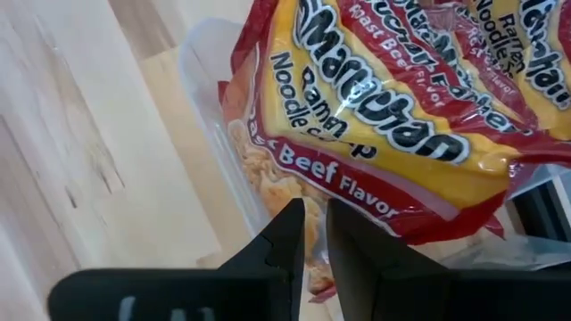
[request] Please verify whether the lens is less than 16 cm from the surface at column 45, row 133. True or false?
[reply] False
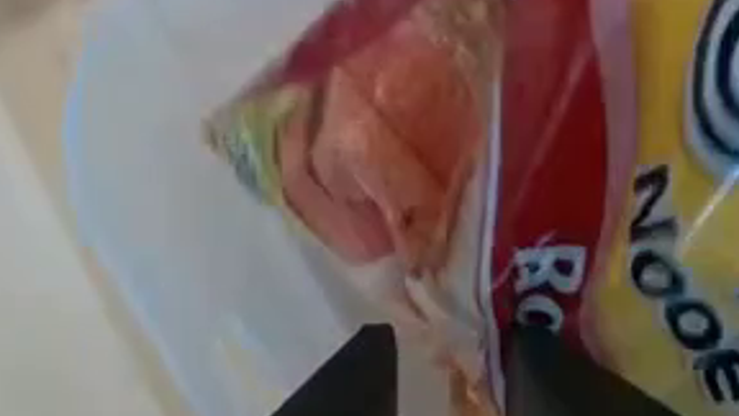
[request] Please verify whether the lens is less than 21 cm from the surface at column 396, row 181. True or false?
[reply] True
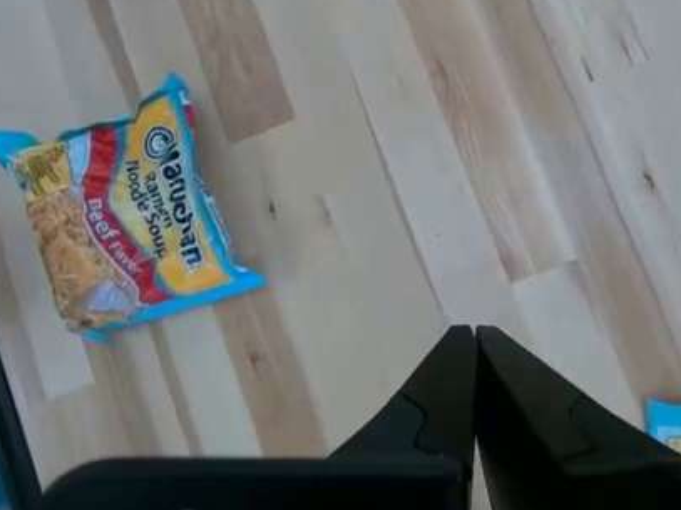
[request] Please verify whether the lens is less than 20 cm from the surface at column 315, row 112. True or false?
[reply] False
